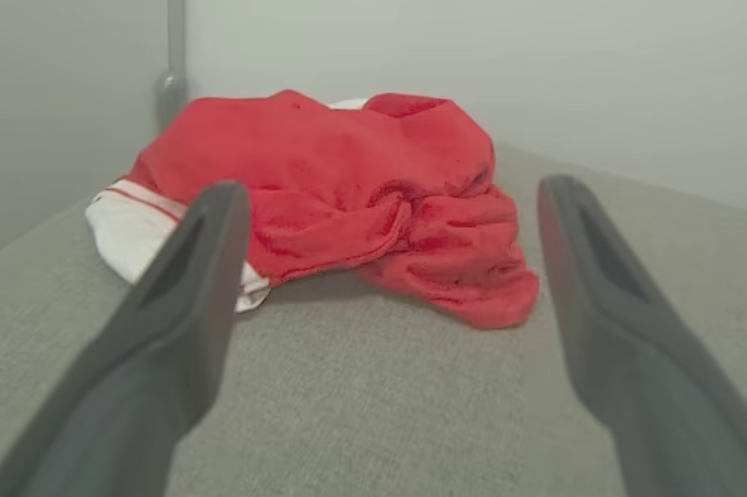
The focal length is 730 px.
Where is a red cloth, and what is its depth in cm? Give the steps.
Location: (377, 199)
Endpoints: (145, 149), (517, 224)
Size in the image = sqrt((517 - 145)**2 + (224 - 149)**2) = 379 px
Physical size ~ 20.5 cm
Distance = focal length * physical size / size in the image = 730 * 20.5 / 379 = 39.5 cm
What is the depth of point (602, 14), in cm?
70.3
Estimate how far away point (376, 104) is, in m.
0.499
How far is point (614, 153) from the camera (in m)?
0.747
